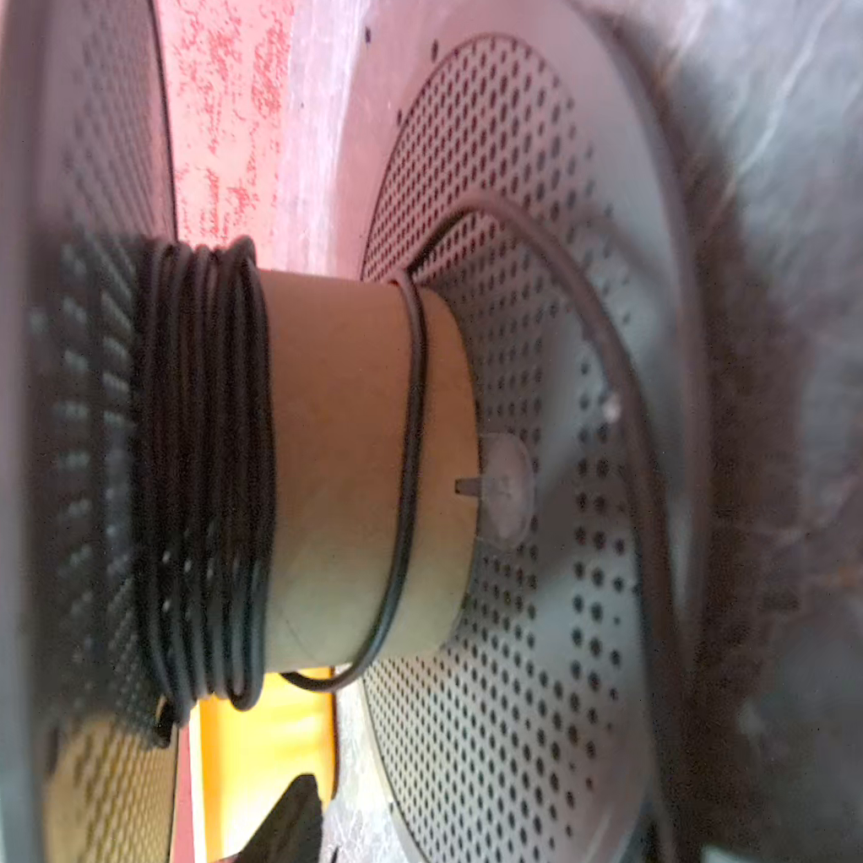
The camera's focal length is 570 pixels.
**Question:** How far ahead of the fingertips, in the direction they point, is the grey perforated spool at pixel (511, 724)?
**Answer:** About 1.8 cm

**Question:** The grey perforated spool at pixel (511, 724) — left of the gripper or not?
**Answer:** No

